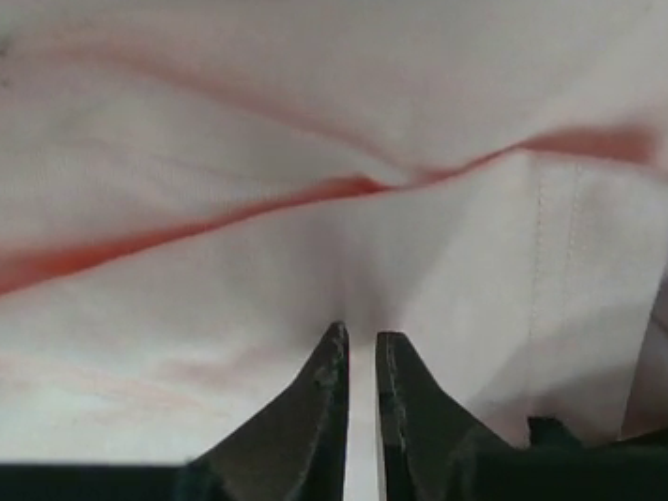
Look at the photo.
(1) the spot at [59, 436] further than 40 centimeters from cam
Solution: No
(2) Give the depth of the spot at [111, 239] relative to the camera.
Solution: Roughly 13.7 centimeters
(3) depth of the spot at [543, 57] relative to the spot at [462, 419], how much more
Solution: Roughly 3.2 centimeters
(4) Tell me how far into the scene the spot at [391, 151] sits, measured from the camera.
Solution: Roughly 13.5 centimeters
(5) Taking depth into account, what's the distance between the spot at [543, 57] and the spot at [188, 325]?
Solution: Roughly 8.5 centimeters
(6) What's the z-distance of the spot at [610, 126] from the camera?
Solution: Roughly 14.0 centimeters
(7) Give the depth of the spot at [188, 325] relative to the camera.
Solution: Roughly 14.9 centimeters
